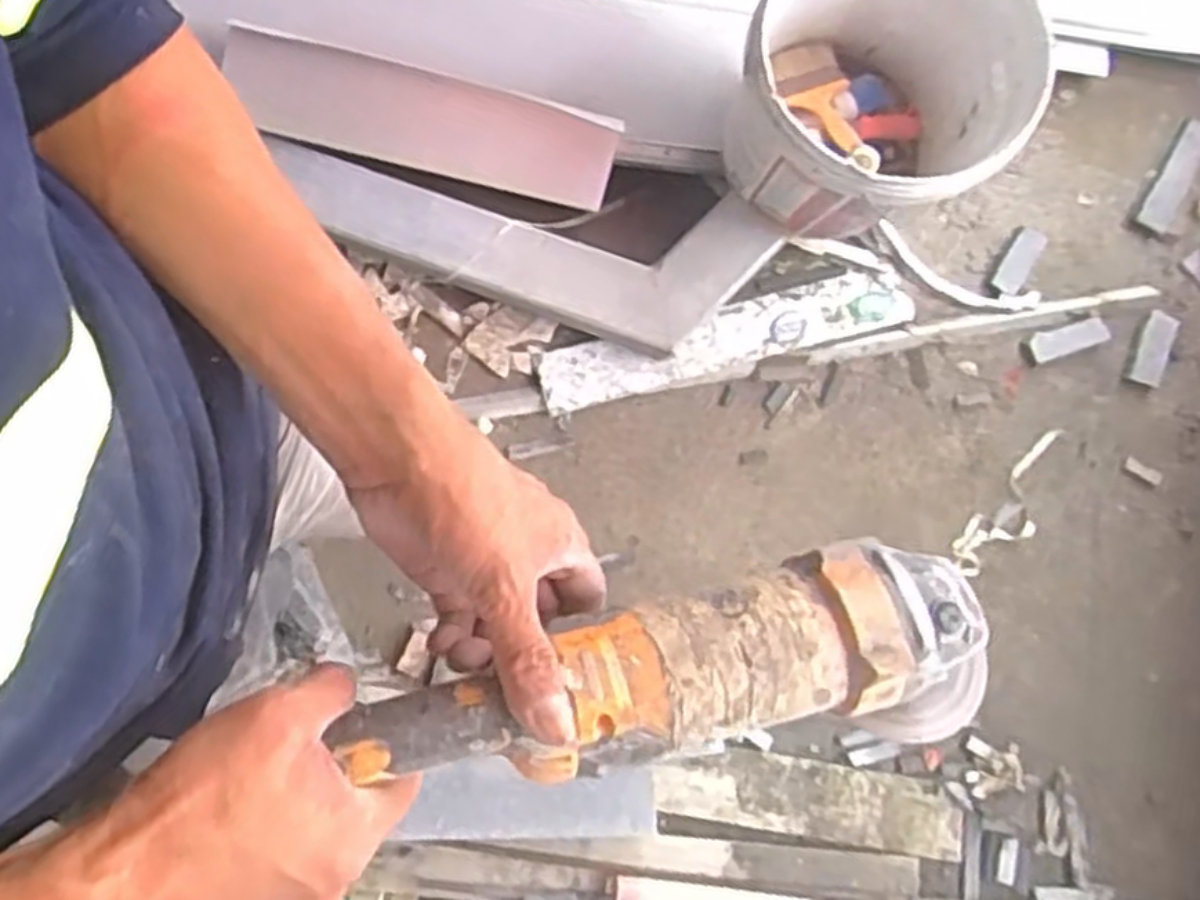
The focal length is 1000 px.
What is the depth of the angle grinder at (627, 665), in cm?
44.8
